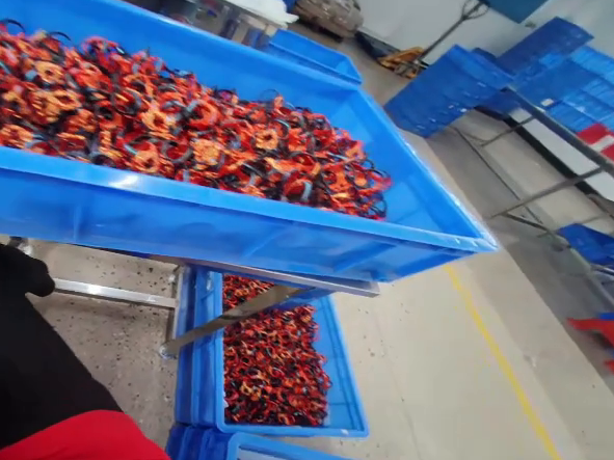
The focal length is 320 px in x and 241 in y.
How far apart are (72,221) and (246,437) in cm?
67.1

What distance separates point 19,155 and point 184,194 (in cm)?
10.2

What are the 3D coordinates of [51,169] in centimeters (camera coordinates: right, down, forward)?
(-14.3, -4.9, 15.6)

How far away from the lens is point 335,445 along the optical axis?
39.84 inches

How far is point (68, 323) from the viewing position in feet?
2.443

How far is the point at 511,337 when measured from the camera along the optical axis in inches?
90.73

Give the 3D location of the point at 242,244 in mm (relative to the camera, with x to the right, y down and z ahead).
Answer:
(-60, 18, 314)

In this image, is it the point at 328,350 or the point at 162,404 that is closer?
the point at 162,404

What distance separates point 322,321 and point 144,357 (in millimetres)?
555

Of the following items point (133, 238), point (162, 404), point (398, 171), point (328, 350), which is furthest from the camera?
point (328, 350)

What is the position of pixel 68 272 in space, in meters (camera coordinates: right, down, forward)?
(-0.781, 0.186, 0.900)

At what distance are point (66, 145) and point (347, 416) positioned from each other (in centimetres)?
100.0

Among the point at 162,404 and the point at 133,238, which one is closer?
the point at 133,238

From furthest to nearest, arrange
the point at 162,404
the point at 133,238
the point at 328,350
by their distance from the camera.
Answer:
the point at 328,350, the point at 162,404, the point at 133,238

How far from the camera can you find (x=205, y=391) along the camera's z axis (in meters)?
0.704

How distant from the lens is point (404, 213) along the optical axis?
1.535 ft

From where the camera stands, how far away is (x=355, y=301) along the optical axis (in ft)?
5.070

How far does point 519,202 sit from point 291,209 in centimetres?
451.6

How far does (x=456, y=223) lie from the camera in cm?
41.8

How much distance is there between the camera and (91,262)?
3.054 ft

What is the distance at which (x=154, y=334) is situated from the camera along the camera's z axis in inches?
34.58

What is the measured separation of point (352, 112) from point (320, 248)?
0.357 metres
